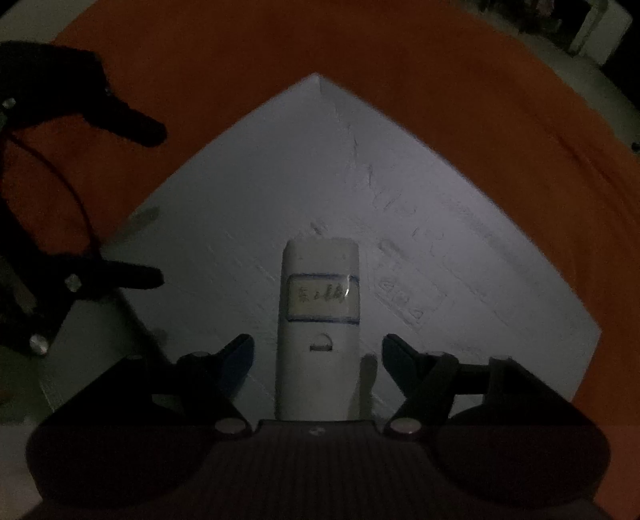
Operator: How far is the spot at (472, 111) from the spot at (339, 27) in mm? Leave out the unit.
Robot: 247
Operator: Where in the image can you see an orange cloth?
Robot: (460, 80)
Operator: Distance, the spot at (475, 48) to the spot at (455, 57) in mm? Leave out the unit.
Robot: 77
